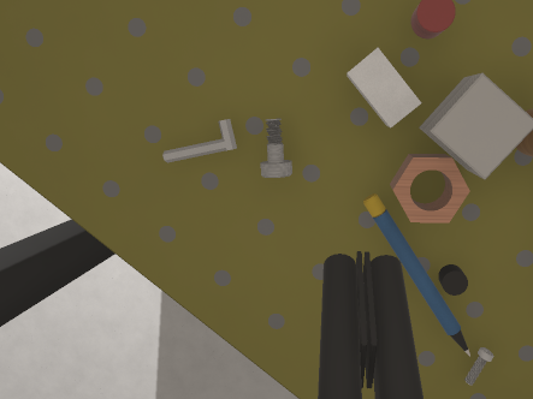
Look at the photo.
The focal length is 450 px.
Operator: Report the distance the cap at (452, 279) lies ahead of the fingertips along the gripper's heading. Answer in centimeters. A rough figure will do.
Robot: 9
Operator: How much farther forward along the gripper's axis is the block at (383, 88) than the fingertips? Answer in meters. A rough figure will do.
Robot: 0.12
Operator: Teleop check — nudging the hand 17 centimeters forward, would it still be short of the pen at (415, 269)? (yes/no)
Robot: no
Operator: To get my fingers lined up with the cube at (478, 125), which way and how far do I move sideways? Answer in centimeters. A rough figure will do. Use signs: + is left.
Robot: -7
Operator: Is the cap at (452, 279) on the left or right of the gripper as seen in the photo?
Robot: right
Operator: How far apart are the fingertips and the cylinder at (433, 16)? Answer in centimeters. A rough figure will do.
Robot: 16
